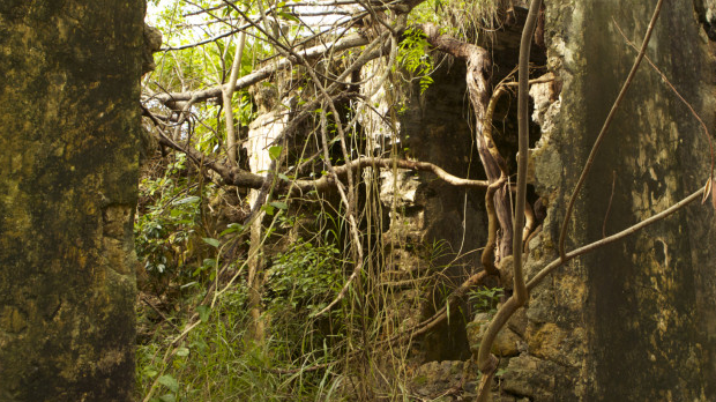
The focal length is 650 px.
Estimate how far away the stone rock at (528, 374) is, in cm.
312.3
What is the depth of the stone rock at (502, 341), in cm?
333.0
